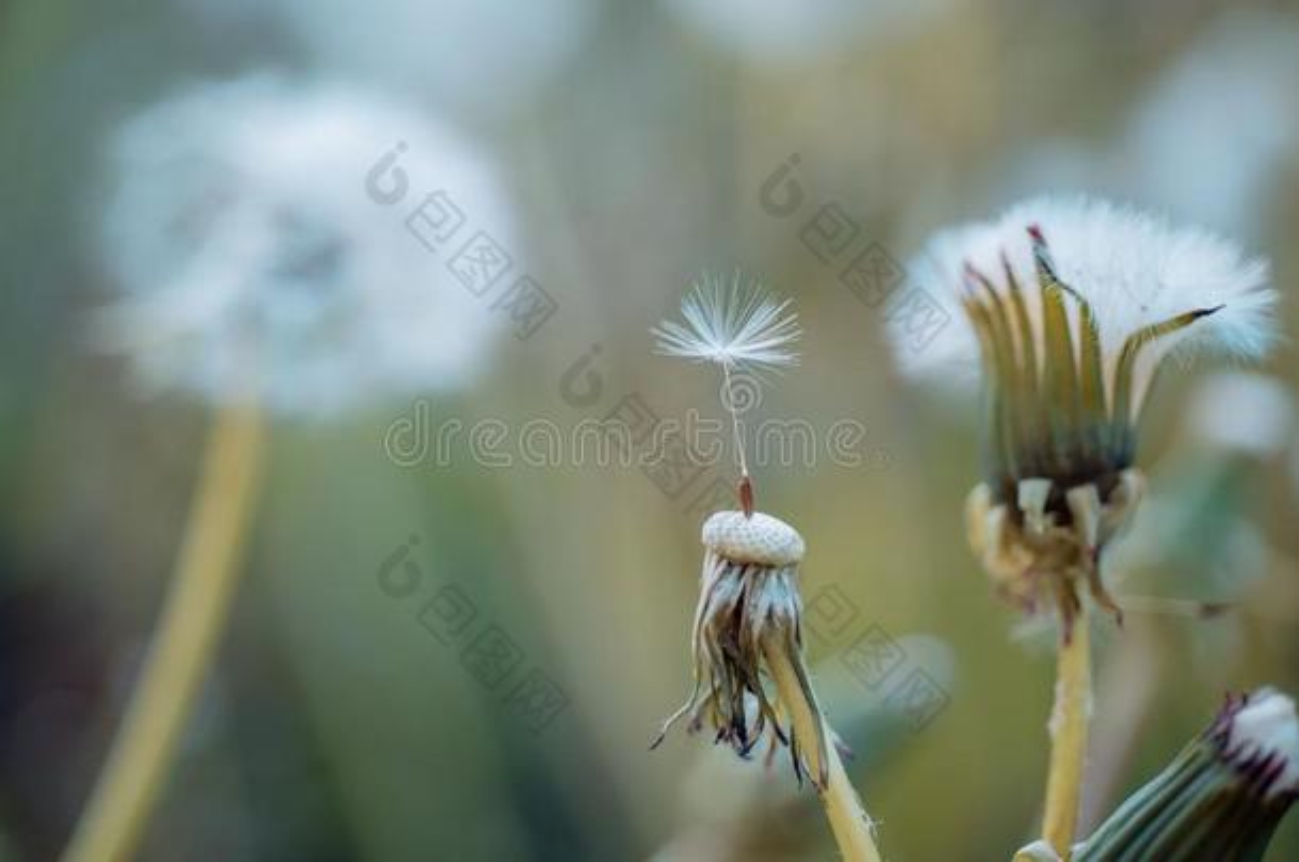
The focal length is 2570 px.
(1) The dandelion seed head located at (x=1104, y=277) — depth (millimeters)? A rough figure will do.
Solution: Approx. 167 mm.
